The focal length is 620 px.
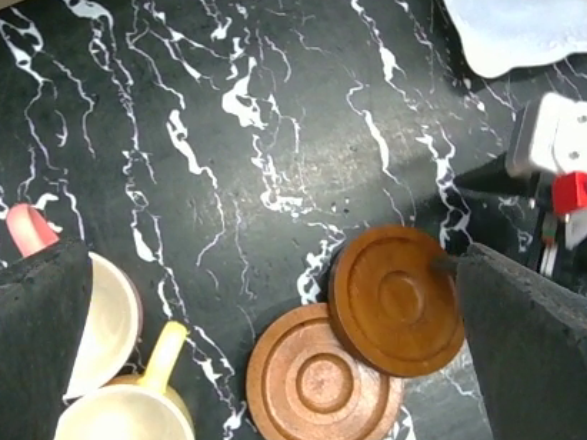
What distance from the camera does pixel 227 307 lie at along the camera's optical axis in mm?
455

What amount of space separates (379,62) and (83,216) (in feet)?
0.85

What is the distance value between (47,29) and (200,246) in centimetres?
20.3

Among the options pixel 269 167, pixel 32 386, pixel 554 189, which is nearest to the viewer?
pixel 32 386

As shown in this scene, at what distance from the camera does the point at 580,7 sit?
0.53m

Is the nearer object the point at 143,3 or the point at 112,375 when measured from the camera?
the point at 112,375

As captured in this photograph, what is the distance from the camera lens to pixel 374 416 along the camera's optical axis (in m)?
0.45

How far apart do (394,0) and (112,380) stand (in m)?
0.36

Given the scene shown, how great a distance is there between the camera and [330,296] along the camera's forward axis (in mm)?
444

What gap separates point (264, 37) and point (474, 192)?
0.20 metres

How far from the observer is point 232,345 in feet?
1.49

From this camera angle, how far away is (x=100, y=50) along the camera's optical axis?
46.3 centimetres

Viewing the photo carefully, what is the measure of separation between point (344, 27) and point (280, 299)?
0.22 m

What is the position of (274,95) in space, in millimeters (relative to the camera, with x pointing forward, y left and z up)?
(480, 15, 98)

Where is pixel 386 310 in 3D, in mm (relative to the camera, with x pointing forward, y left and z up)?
(441, -65, -63)

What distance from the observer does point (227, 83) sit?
0.47 meters

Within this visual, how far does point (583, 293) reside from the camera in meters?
0.49

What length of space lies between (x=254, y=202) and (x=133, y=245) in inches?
3.72

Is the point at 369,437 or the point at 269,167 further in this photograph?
the point at 269,167

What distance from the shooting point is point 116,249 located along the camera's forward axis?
0.45m

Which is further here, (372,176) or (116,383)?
(372,176)

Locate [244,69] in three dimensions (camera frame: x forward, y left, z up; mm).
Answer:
(478, 38, 118)

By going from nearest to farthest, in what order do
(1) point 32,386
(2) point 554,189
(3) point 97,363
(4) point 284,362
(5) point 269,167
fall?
1. (1) point 32,386
2. (2) point 554,189
3. (3) point 97,363
4. (4) point 284,362
5. (5) point 269,167
